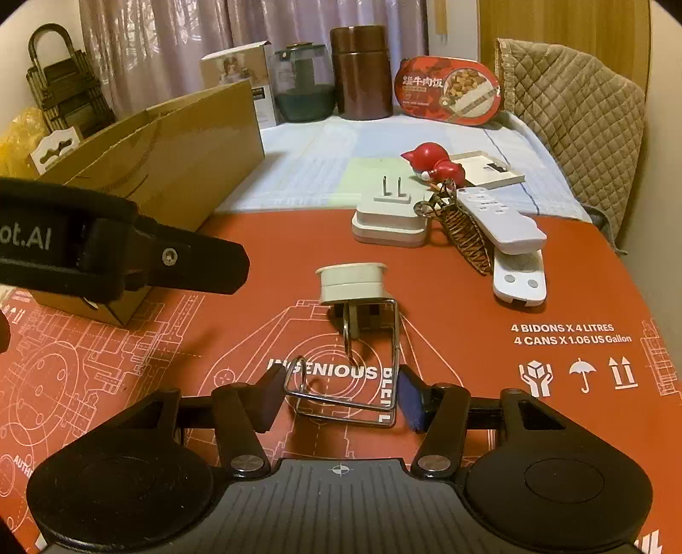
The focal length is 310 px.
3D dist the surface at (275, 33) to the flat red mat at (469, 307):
1.52 meters.
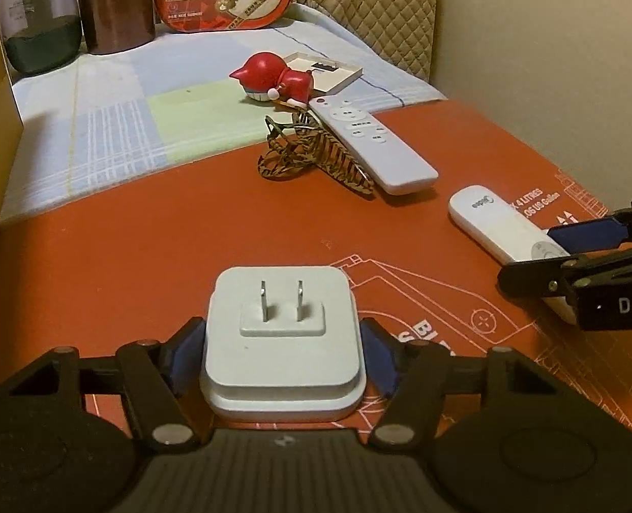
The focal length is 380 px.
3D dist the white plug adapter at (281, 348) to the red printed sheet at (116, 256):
0.12 meters.
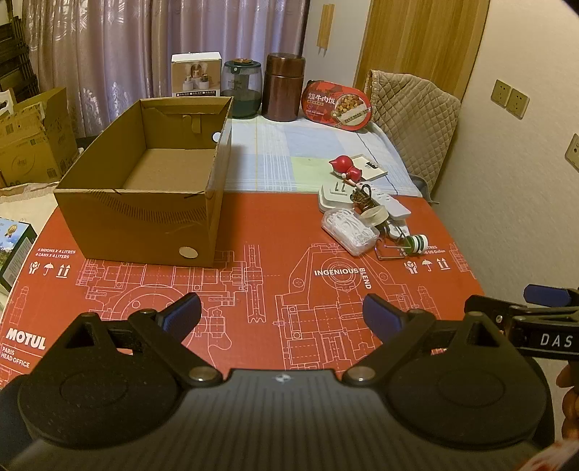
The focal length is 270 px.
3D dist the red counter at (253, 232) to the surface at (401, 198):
0.33 meters.
